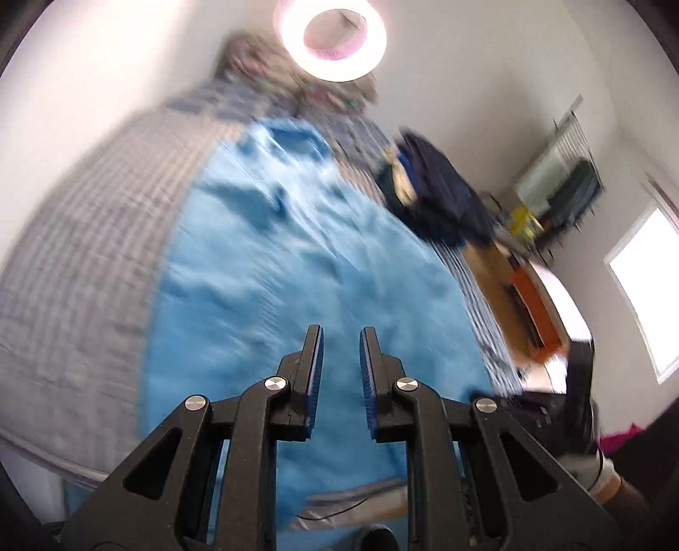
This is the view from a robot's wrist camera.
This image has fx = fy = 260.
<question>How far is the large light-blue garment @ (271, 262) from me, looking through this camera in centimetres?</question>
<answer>37.2</answer>
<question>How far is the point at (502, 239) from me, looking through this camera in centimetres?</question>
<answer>212.2</answer>
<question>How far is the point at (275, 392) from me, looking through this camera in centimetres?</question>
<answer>7.4</answer>
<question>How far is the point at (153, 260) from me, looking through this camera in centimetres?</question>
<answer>28.1</answer>
